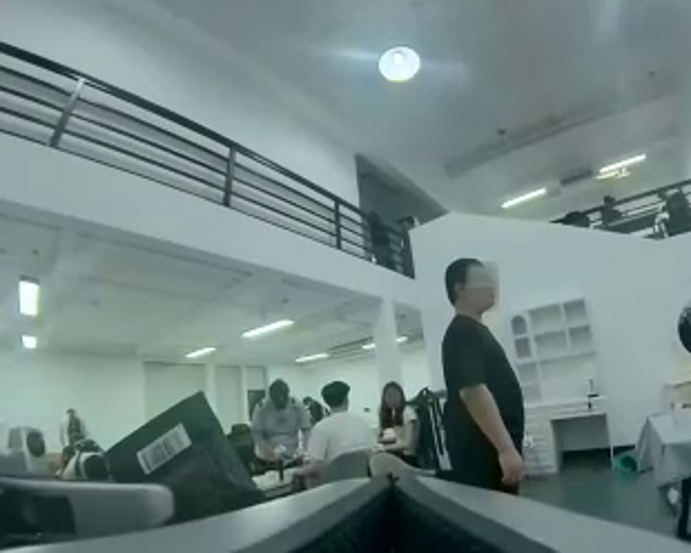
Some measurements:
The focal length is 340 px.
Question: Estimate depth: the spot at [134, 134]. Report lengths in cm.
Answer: about 294 cm

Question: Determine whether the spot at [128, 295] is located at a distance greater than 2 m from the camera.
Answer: yes

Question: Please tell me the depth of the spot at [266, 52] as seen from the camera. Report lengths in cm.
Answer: about 452 cm

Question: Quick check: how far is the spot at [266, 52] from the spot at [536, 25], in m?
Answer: about 4.20 m

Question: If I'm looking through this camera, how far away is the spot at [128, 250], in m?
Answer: about 3.18 m

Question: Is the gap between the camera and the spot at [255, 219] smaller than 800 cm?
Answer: yes

